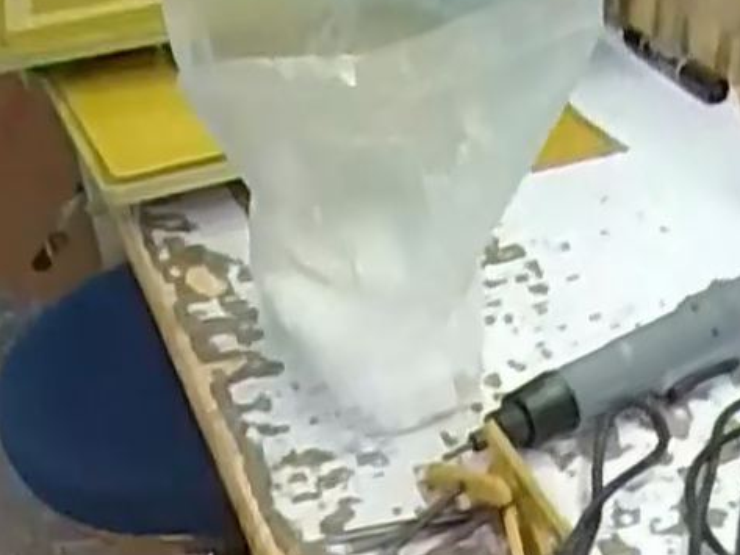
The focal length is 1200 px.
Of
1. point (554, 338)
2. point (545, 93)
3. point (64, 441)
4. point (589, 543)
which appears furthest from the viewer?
point (64, 441)

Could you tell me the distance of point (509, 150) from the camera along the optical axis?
543mm

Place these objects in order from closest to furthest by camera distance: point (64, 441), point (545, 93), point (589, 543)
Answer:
point (589, 543), point (545, 93), point (64, 441)

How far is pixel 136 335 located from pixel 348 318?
0.280 metres

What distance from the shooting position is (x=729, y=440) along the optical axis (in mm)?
592

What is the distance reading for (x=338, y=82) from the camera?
1.754 ft

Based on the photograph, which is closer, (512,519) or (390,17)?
(512,519)

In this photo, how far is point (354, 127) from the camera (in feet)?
1.849

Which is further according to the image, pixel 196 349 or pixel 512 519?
pixel 196 349

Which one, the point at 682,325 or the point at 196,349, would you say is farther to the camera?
the point at 196,349

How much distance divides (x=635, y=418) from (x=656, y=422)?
0.040ft

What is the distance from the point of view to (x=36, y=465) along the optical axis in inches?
41.17

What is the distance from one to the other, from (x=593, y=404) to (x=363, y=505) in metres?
0.130

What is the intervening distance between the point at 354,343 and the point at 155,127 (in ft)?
1.274

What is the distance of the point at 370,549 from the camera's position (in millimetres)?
549

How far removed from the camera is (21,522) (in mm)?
1609

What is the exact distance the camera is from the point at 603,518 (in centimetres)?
54.4

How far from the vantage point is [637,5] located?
1.035m

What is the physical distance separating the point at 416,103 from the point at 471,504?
0.190m

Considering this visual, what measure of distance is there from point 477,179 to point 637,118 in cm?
40.3

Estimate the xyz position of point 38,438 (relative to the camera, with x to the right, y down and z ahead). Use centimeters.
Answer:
(-27.8, 13.6, 103.3)

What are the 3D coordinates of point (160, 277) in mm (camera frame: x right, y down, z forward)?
(-130, 1, 769)

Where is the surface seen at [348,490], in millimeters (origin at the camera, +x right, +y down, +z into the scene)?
(-11, 105, 591)
